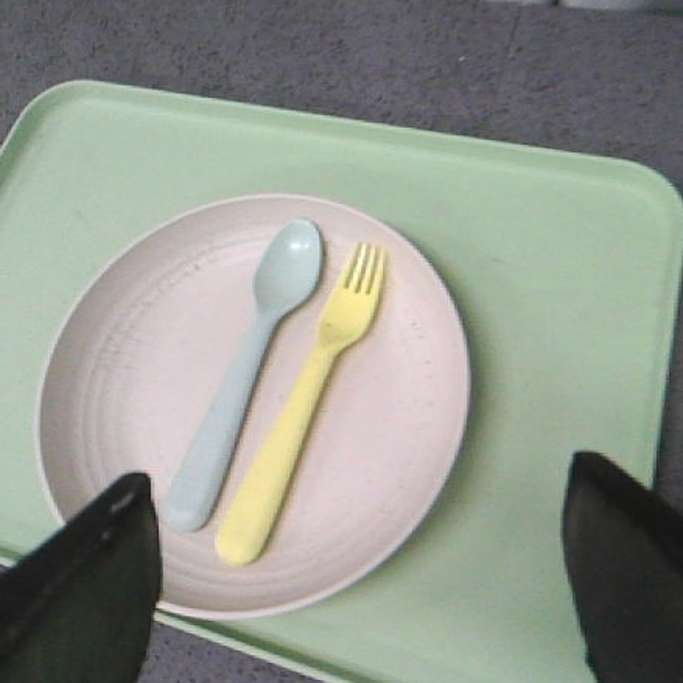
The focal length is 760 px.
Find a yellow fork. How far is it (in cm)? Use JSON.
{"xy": [349, 311], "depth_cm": 37.7}
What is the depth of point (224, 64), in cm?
48.3
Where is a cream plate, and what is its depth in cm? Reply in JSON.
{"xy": [148, 343], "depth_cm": 39.0}
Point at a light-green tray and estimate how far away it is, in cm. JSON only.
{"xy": [556, 246], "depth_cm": 38.2}
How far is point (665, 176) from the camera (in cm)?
39.4
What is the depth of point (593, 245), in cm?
37.9
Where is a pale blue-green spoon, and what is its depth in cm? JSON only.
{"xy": [287, 274], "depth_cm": 39.0}
